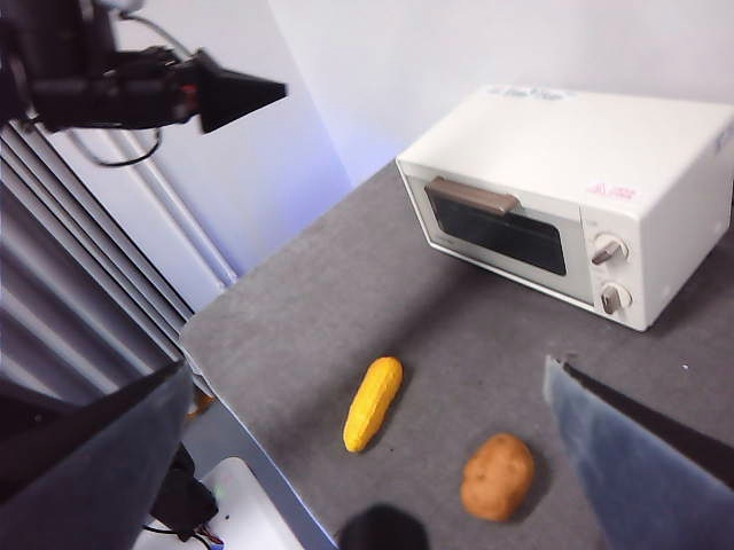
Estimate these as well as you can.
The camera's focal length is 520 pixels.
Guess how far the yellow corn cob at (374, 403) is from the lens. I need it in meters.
0.655 meters

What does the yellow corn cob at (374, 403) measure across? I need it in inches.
1.8 inches

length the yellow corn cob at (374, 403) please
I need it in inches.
5.2 inches

